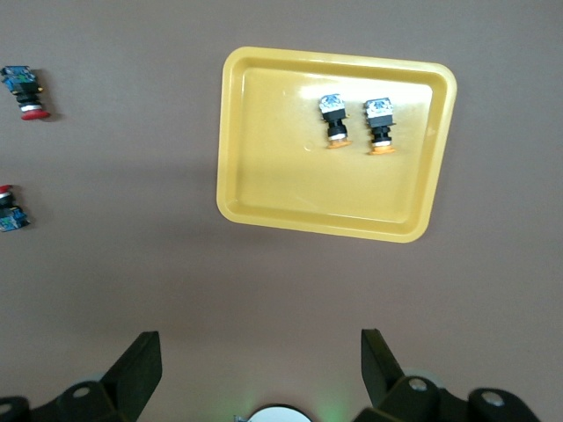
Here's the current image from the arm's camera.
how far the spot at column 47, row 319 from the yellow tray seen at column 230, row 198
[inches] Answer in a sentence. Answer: In the real scene, the spot at column 47, row 319 and the yellow tray seen at column 230, row 198 are separated by 18.3 in, point to point.
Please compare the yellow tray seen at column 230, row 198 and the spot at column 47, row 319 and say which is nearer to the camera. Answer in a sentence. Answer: Depth-wise, of the yellow tray seen at column 230, row 198 and the spot at column 47, row 319, the nearer is the yellow tray seen at column 230, row 198.
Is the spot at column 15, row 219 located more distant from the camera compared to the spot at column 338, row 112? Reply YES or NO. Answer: YES
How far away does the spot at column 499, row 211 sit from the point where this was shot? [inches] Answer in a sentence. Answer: By my estimate, the spot at column 499, row 211 is 20.6 in from the camera.
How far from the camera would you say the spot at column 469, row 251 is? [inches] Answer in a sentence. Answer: The spot at column 469, row 251 lies at roughly 21.4 in from the camera.
